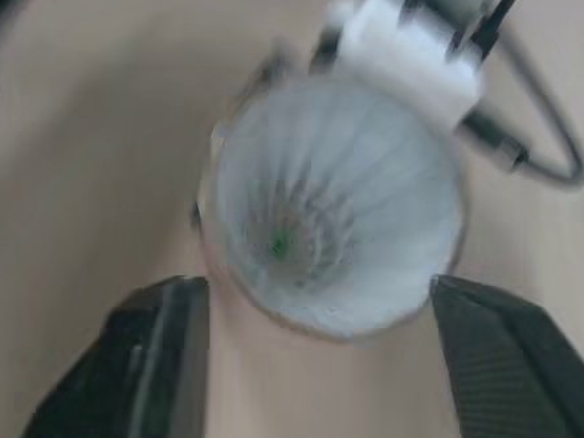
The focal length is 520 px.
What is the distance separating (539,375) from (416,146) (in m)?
0.09

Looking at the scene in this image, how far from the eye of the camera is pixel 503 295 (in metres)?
0.08

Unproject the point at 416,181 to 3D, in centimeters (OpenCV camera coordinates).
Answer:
(3.4, -1.0, 14.7)

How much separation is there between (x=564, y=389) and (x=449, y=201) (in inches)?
3.22

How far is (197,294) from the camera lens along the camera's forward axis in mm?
83

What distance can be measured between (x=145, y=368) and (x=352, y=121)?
104 mm

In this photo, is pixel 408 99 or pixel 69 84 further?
pixel 69 84

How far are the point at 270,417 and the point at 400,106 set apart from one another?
0.15 meters

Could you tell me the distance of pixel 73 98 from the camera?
0.979ft

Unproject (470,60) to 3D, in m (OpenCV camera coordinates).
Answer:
(0.057, -0.051, 0.172)

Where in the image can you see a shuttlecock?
(337, 211)

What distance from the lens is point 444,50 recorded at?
17.1 centimetres

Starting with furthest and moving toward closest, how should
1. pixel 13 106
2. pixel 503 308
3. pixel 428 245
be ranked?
pixel 13 106, pixel 428 245, pixel 503 308

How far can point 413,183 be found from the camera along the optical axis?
5.79 inches

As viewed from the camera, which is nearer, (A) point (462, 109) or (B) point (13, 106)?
(A) point (462, 109)

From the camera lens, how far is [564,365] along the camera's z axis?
0.07 meters

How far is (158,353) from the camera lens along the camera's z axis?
2.52 inches

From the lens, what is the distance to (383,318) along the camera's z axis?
0.411ft
